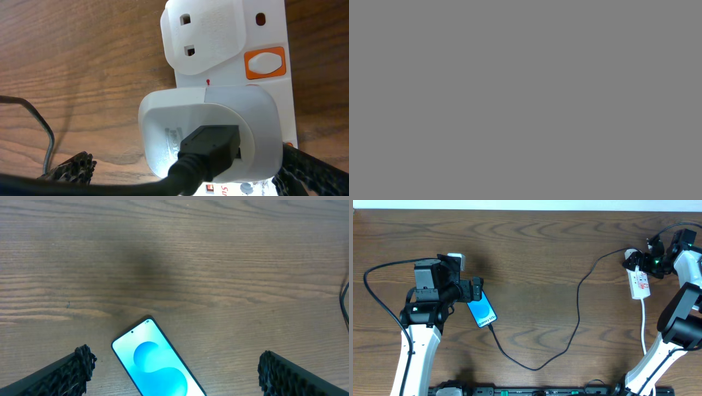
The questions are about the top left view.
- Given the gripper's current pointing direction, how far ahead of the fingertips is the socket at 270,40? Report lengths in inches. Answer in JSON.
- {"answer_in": 1.0}
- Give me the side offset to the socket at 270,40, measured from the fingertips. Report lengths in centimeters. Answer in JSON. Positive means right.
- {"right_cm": 5.2}
